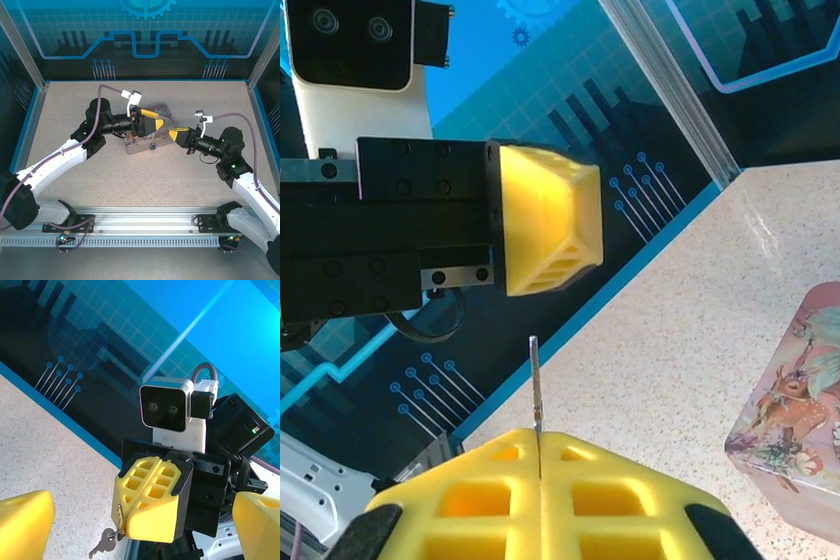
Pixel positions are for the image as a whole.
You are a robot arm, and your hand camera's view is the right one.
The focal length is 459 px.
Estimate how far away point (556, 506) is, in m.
0.063
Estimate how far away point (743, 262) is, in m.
0.625
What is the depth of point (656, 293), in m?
0.715
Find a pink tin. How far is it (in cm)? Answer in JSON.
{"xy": [836, 395], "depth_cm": 29.8}
